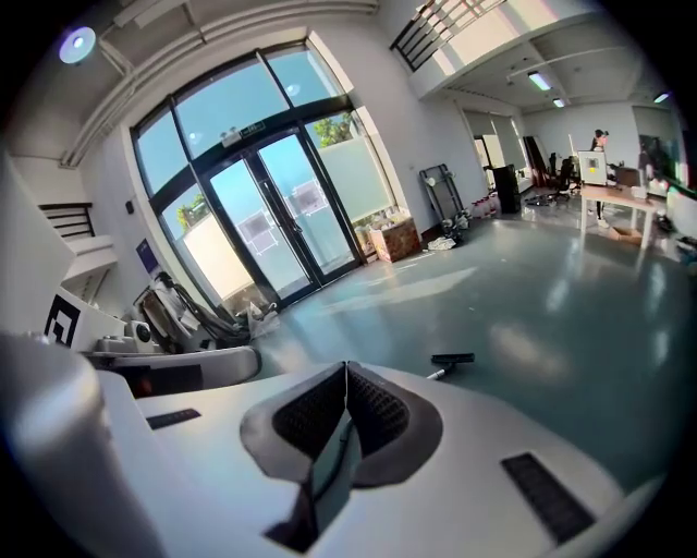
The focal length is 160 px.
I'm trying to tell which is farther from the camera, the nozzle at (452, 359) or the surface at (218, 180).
the surface at (218, 180)

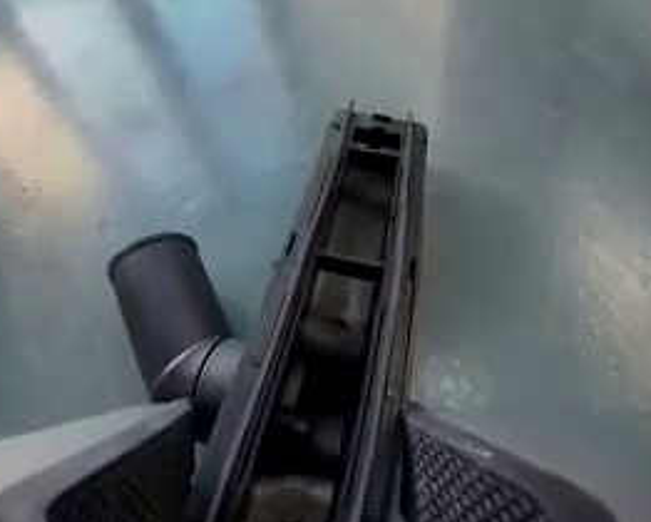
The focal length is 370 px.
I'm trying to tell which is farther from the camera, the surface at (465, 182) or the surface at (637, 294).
the surface at (465, 182)

